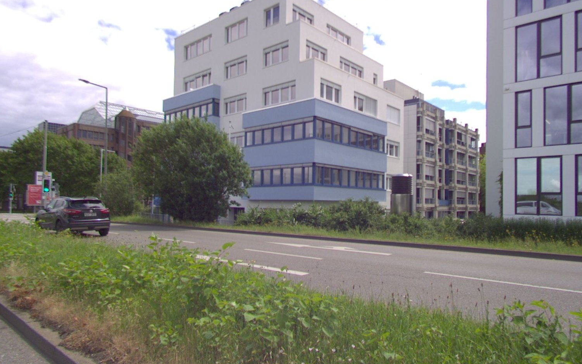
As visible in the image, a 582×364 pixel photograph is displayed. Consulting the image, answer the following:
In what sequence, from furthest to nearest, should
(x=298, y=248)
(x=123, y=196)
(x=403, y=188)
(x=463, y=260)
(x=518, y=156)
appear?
(x=123, y=196) → (x=403, y=188) → (x=518, y=156) → (x=298, y=248) → (x=463, y=260)

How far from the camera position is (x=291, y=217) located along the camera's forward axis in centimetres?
2399

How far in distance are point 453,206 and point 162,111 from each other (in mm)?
49085

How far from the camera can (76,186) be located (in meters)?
66.0

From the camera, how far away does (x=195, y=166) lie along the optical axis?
66.6 feet

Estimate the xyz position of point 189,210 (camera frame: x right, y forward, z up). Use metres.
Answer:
(-5.70, 22.11, -1.55)

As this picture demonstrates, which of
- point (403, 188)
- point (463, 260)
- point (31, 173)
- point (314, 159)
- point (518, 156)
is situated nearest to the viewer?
point (463, 260)

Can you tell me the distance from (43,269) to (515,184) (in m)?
21.2

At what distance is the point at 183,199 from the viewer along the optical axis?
2151 cm

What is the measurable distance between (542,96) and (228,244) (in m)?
17.6

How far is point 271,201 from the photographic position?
115 ft

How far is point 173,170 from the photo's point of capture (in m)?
21.8

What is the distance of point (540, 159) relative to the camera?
1956 cm

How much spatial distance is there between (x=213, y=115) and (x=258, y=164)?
902 cm

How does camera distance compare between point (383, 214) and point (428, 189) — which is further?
point (428, 189)

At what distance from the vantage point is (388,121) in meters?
41.7

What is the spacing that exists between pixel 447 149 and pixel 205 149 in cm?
5660

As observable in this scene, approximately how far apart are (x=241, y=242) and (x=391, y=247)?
5.17 meters

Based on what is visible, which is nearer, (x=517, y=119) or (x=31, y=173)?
(x=517, y=119)

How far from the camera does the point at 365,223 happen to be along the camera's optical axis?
21.4 metres

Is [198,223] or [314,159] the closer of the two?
[198,223]

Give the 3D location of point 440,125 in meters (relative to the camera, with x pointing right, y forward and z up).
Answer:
(26.05, 66.61, 9.58)

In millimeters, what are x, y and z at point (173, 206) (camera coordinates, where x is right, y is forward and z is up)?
(-6643, 22333, -1377)
